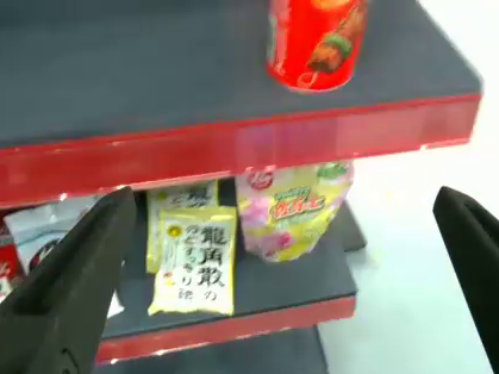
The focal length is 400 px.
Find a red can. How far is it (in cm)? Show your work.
Location: (313, 48)
Endpoints: (272, 45), (360, 45)
Size in pixels = 360 - 272 = 88 px
Real size ≈ 6.0 cm
Depth = focal length · real size / size in pixels = 400 · 6.0 / 88 = 27.3 cm
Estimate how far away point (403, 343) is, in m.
1.189
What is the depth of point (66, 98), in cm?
28.0
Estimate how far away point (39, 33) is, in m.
0.332
